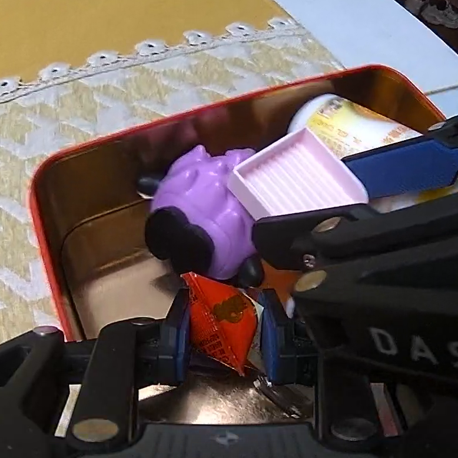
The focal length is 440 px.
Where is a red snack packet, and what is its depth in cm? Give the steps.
Pixel: (221, 311)
Endpoints: (203, 352), (226, 284)
Span in pixels = √((226 - 203)² + (352 - 284)²) = 72 px
Actual span ≈ 2.1 cm
Depth = focal length × actual span / span in pixels = 440 × 2.1 / 72 = 12.8 cm
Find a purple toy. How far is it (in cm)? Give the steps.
Pixel: (198, 226)
Endpoints: (147, 220), (248, 213)
Span in pixels = √((248 - 147)² + (220 - 213)²) = 101 px
Actual span ≈ 4.0 cm
Depth = focal length × actual span / span in pixels = 440 × 4.0 / 101 = 17.4 cm
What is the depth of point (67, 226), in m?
0.188
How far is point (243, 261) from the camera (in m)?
0.168
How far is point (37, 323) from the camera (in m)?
0.183
